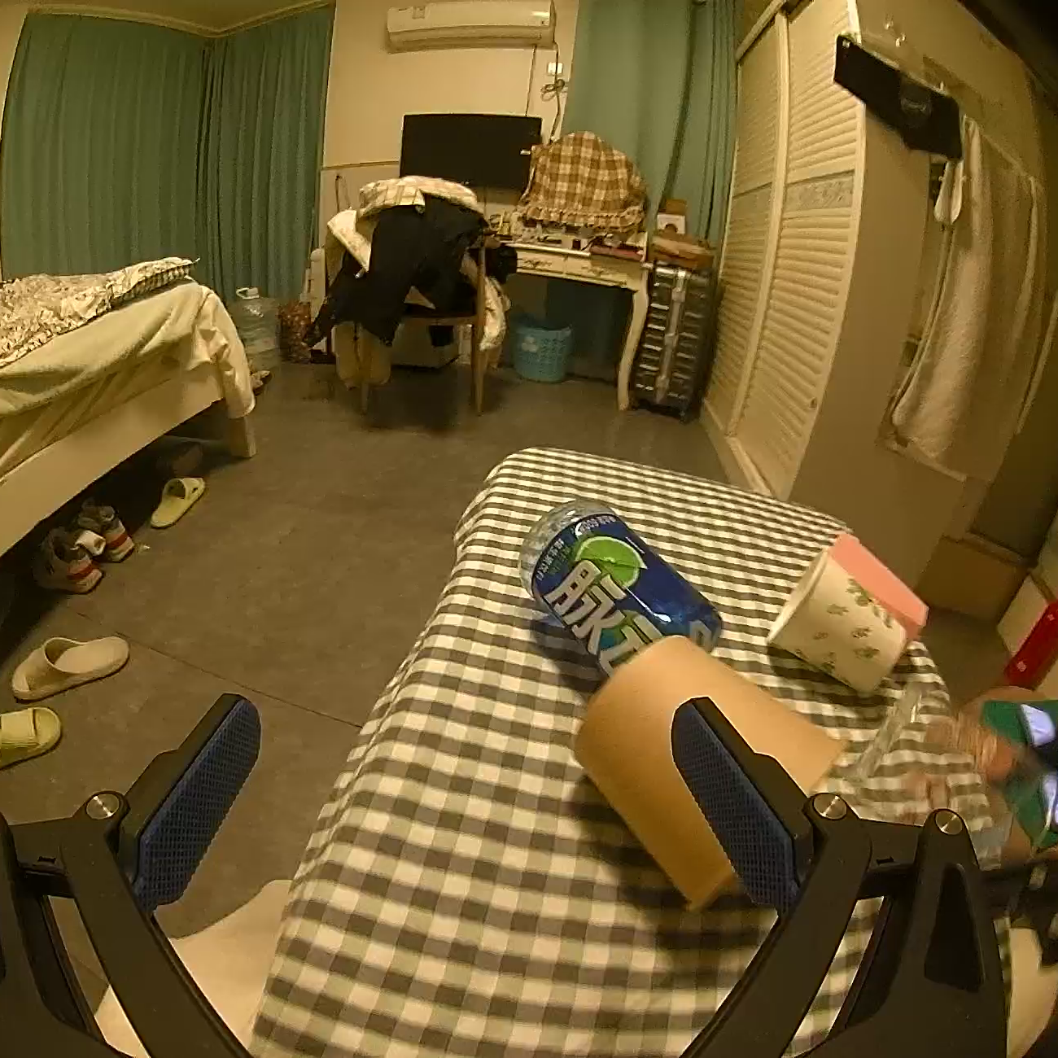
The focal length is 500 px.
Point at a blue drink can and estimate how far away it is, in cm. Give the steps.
Position in the image: (594, 574)
Edge pixels: (575, 637), (655, 553)
Size in the image = sqrt((655 - 575)^2 + (637 - 553)^2) = 116 px
Actual size: about 6.0 cm
Depth = focal length * actual size / size in the image = 500 * 6.0 / 116 = 25.9 cm
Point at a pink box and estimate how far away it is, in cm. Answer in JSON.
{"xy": [856, 560], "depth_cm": 27.1}
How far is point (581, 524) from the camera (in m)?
0.264
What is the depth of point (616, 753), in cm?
16.5
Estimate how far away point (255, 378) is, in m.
2.105
